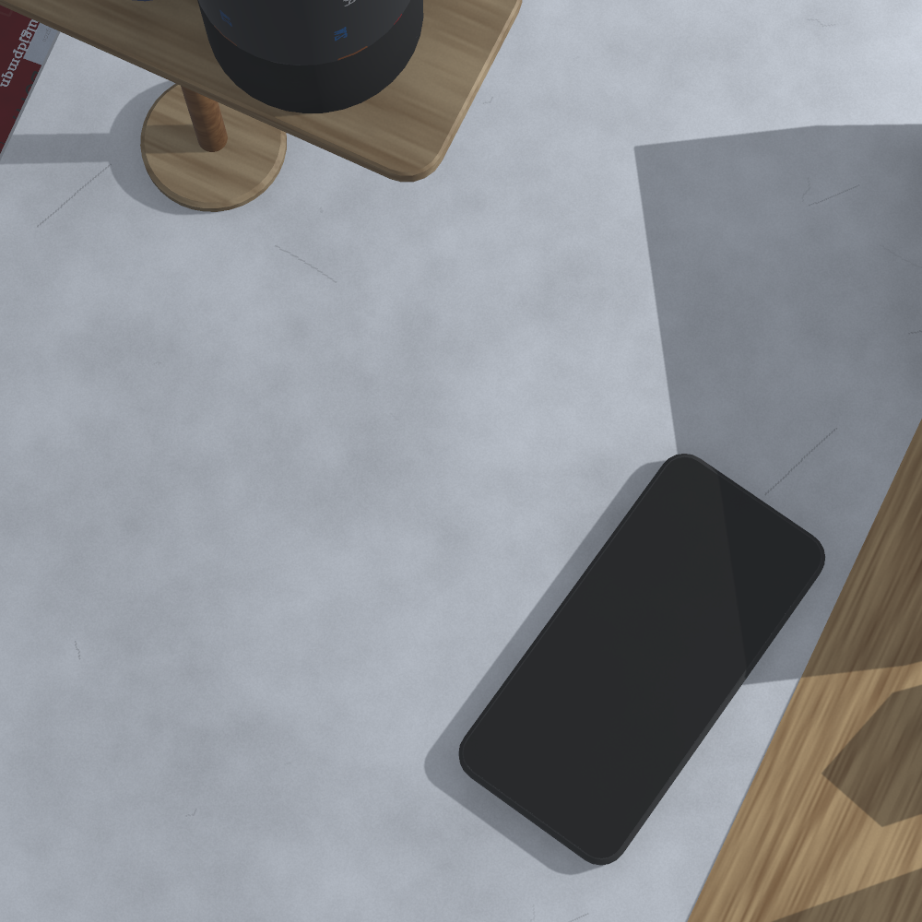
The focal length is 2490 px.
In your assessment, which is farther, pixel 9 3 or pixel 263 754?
pixel 263 754

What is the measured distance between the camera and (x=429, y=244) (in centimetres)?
104.7

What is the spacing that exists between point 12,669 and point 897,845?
359 mm

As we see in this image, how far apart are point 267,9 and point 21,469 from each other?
0.310 metres

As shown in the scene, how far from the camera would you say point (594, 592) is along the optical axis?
3.276 feet

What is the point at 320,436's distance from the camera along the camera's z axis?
102.6 cm

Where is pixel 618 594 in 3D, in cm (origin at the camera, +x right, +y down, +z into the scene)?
(6.3, 5.3, 99.8)

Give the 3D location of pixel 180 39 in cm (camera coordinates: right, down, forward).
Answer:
(-9.7, -14.6, 86.4)

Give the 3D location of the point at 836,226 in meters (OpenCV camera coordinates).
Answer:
(0.158, -0.098, 1.046)

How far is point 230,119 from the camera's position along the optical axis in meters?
1.055

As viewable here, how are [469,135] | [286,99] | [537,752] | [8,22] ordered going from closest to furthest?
1. [286,99]
2. [537,752]
3. [469,135]
4. [8,22]

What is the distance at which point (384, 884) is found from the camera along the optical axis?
3.209ft

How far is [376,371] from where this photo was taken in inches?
40.68

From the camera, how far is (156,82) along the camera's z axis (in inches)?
42.09

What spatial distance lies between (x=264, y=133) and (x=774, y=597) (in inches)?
11.40

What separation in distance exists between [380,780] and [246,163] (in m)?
0.266

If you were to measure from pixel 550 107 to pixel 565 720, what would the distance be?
0.265 meters

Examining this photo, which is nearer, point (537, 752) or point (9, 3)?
point (9, 3)

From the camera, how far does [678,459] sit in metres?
1.012

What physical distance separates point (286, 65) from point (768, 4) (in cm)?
32.5

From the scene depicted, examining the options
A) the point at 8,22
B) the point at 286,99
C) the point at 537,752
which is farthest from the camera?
the point at 8,22

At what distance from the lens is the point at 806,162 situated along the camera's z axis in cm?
105.4
